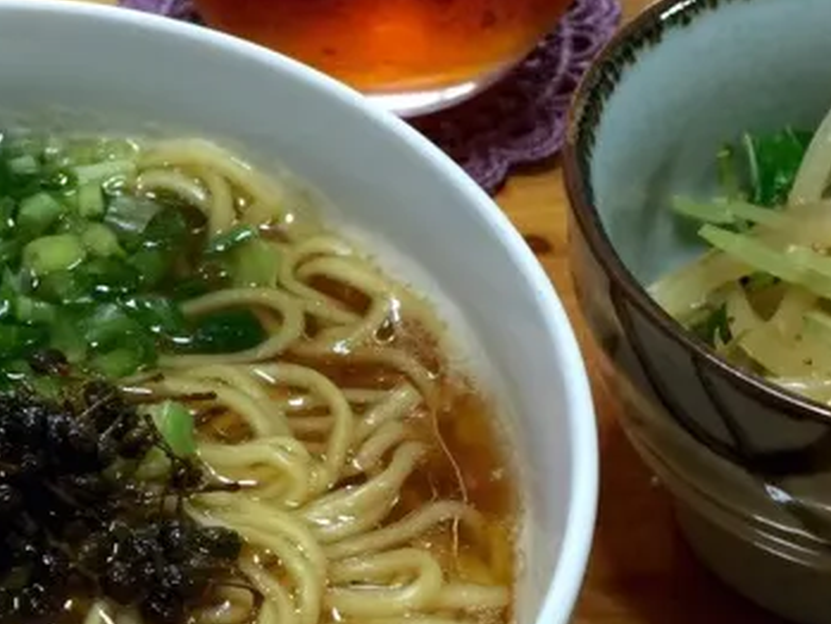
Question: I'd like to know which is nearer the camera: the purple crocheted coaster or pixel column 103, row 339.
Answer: pixel column 103, row 339

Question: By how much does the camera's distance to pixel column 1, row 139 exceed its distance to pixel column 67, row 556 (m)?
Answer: ~0.060 m

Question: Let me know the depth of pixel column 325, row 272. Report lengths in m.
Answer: ~0.402 m

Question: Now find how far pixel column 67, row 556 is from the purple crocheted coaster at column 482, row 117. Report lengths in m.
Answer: ~0.143 m

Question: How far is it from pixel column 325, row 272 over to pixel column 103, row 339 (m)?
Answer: ~0.038 m

